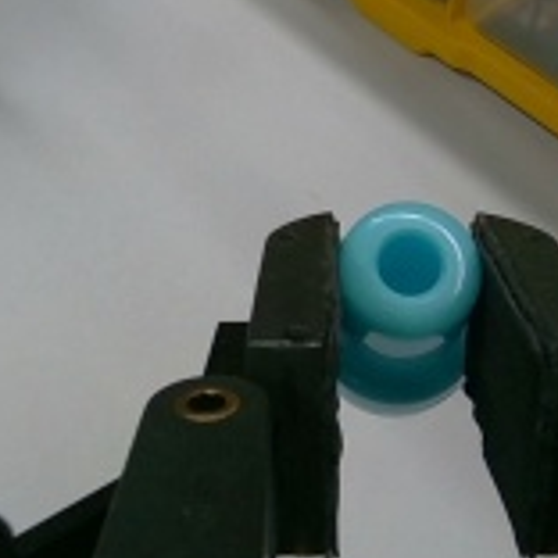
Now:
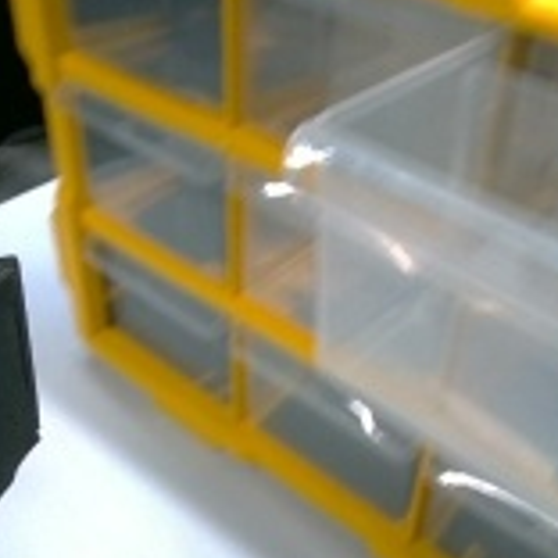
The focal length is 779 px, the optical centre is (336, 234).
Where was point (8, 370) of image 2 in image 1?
on the gripper
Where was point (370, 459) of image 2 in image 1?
out of view
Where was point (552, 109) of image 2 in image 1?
out of view
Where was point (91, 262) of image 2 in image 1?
out of view
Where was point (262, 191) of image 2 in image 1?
out of view
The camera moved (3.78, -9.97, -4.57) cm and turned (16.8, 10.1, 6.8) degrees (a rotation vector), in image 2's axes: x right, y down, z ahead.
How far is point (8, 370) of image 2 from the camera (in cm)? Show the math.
Match in image 1: it moves with the camera, so can't triangulate
Depth by eye: about 8.5 cm
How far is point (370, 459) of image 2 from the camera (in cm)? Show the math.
Match in image 1: out of view, so can't triangulate
Depth by eye: about 38.7 cm
